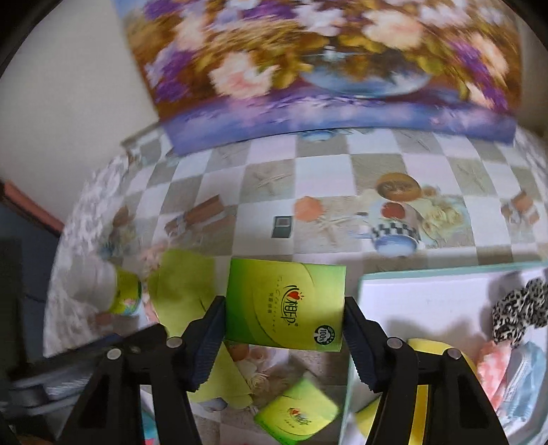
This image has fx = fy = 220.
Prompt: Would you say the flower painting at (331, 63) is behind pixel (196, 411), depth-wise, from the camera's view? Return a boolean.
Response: true

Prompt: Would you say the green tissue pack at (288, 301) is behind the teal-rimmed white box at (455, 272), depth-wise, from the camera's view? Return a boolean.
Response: false

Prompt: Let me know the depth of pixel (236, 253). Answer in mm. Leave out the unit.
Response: 223

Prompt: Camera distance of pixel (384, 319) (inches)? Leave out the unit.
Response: 6.0

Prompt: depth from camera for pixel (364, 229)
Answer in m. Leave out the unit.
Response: 0.196

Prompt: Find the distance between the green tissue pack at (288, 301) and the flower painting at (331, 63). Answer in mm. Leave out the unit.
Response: 258

